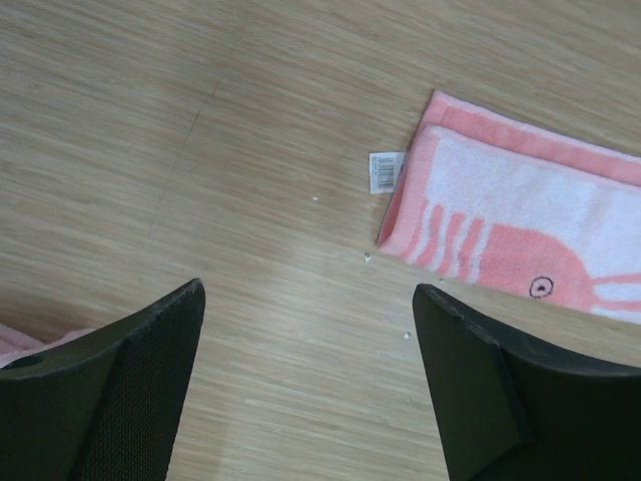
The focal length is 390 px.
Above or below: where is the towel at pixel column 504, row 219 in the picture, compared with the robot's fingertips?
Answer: Above.
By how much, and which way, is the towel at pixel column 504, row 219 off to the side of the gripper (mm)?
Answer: Right: 148 millimetres.
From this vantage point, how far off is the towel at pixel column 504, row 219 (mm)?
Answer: Approx. 308 millimetres.
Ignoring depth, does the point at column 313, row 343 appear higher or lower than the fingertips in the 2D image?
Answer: Lower.
